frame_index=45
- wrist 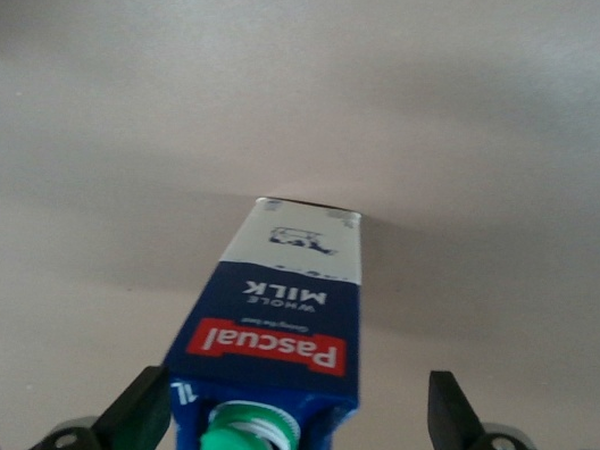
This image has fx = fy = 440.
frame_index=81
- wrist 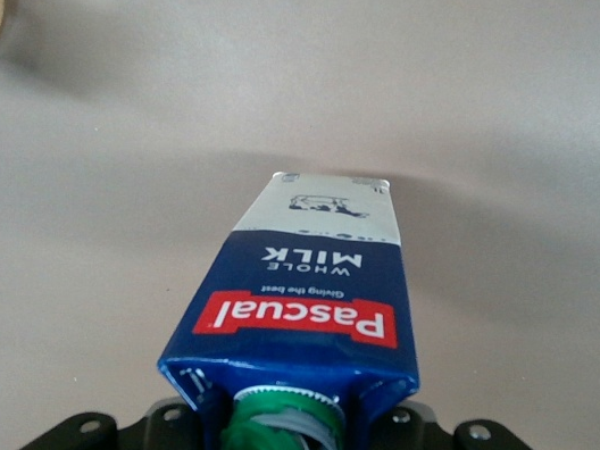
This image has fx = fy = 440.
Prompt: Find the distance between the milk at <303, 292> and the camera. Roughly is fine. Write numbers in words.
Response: fourteen centimetres

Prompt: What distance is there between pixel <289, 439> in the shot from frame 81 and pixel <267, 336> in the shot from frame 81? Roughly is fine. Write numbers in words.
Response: three centimetres

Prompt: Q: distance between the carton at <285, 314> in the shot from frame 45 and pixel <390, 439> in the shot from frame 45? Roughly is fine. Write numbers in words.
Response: twenty-eight centimetres

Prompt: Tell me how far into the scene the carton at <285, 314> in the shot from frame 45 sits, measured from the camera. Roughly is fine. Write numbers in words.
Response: nineteen centimetres

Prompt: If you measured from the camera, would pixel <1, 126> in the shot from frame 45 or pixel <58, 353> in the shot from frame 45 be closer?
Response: pixel <1, 126> in the shot from frame 45

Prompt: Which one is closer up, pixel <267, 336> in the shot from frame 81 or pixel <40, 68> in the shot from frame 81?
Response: pixel <267, 336> in the shot from frame 81

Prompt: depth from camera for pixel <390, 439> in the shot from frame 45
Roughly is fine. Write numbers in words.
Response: forty centimetres

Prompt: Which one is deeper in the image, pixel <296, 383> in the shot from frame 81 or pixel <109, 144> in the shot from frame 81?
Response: pixel <109, 144> in the shot from frame 81

